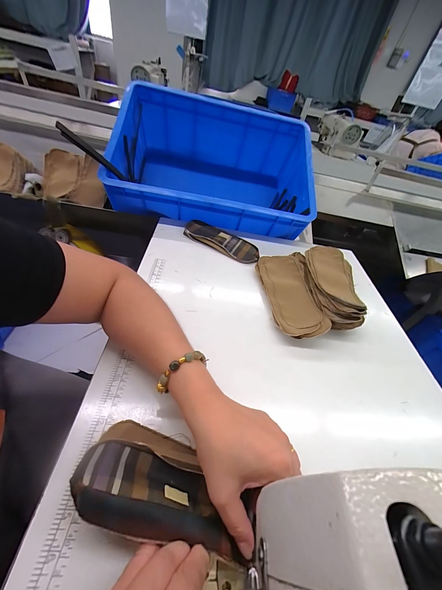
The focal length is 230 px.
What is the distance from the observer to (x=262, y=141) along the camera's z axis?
2.484 feet

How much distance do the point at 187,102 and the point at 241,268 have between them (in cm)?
50.7

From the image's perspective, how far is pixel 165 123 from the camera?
0.724 metres

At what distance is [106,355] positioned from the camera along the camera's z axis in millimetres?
320

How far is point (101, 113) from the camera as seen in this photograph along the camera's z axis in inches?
29.01

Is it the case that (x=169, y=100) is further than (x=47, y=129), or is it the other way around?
(x=47, y=129)

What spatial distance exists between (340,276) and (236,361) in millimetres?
293

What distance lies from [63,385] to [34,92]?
88.3 cm

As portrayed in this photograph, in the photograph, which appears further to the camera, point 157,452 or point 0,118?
point 0,118

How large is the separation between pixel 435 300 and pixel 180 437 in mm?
1160

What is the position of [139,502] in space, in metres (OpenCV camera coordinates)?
(-0.069, 0.175, 0.195)

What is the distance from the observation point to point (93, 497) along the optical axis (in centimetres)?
19.0

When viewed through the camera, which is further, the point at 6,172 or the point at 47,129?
the point at 47,129

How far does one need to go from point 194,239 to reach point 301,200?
31.9cm

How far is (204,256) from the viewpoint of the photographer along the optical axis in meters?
0.510

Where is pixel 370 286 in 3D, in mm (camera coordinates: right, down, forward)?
(355, -21, 549)

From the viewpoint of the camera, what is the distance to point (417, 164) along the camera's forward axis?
1.347 m

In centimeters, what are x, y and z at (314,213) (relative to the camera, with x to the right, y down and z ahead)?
(23.2, -20.1, 57.3)

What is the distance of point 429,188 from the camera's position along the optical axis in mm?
949

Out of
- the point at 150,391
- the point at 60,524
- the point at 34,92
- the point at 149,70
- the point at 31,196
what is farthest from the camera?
the point at 149,70

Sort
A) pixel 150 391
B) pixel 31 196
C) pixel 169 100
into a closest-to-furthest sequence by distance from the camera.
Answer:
pixel 150 391 → pixel 31 196 → pixel 169 100

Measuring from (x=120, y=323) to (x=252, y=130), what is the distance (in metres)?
0.731

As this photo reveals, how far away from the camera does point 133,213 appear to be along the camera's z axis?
59.8cm
